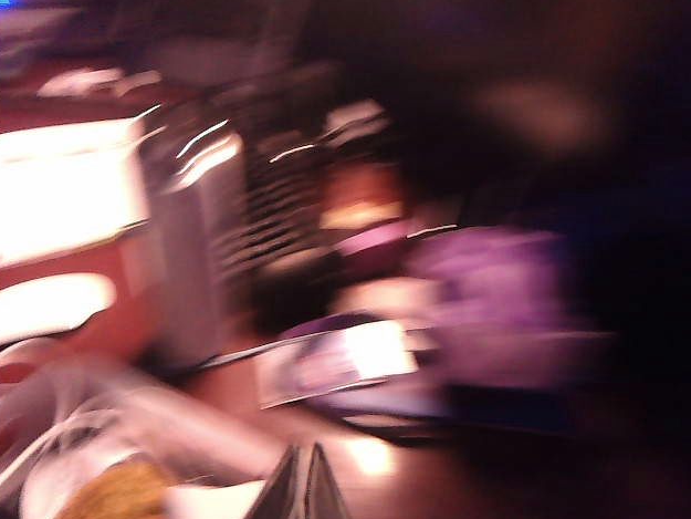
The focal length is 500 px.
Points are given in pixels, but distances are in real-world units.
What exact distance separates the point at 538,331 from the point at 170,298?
0.278 meters

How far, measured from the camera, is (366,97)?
0.726 m

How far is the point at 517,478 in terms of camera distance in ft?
1.218

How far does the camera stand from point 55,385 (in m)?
0.330

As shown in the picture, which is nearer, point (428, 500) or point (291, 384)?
point (428, 500)

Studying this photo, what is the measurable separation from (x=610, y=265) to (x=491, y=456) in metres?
0.269

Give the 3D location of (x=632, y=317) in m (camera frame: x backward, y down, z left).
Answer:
(-0.497, 0.057, -0.285)

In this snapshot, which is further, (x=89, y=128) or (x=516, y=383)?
(x=89, y=128)

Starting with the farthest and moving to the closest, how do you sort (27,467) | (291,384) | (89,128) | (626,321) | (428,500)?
(89,128) > (626,321) > (291,384) > (428,500) > (27,467)

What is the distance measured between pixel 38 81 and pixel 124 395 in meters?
0.782

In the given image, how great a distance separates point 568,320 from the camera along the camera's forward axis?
397 mm

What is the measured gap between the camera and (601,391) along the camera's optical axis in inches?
17.00

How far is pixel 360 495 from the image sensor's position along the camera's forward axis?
35.8 centimetres

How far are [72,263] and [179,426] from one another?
0.301m

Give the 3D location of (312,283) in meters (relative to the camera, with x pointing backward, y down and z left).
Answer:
(-0.491, 0.024, 0.032)

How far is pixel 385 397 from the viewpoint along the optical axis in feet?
1.360

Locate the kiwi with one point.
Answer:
(107,498)

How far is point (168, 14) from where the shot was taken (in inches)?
35.94
